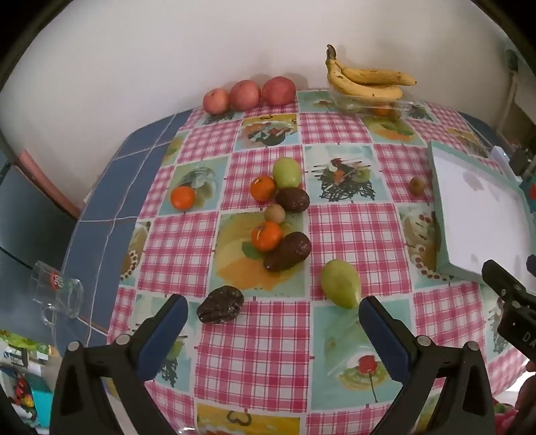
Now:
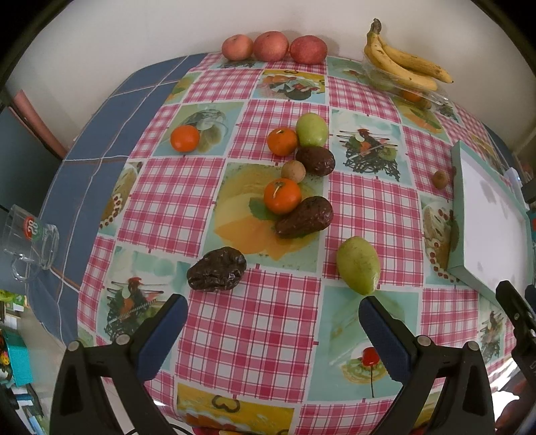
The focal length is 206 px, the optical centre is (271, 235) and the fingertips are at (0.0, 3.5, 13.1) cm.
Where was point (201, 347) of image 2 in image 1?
[214, 370]
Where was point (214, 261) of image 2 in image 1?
[216, 298]
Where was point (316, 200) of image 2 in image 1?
[294, 235]
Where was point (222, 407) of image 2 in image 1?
[236, 421]
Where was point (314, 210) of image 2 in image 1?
[292, 244]
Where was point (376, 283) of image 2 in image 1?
[359, 297]
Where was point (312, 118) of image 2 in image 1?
[285, 163]
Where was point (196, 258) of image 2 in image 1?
[203, 297]
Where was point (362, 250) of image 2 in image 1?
[341, 270]
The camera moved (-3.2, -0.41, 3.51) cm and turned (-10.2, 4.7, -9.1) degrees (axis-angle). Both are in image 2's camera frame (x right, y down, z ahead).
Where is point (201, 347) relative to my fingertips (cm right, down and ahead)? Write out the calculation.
In image 1: (214, 370)
Lens distortion: too large to triangulate
Estimated depth ≈ 16.2 cm
Right of the camera ≈ -6.4 cm
Down from the camera ≈ 10.3 cm
Offset = (right, down, depth) − fingertips = (-6.4, 10.3, 16.2) − (0.0, 3.5, 13.1) = (-6.4, 6.8, 3.1) cm
Is that point where the fingertips would close? no
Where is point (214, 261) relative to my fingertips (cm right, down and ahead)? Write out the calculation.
In image 1: (216, 298)
Lens distortion: too large to triangulate
Estimated depth ≈ 16.5 cm
Right of the camera ≈ -4.7 cm
Down from the camera ≈ 2.2 cm
Offset = (right, down, depth) − fingertips = (-4.7, 2.2, 16.5) − (0.0, 3.5, 13.1) = (-4.7, -1.3, 3.4) cm
Is that point where the fingertips would close? no
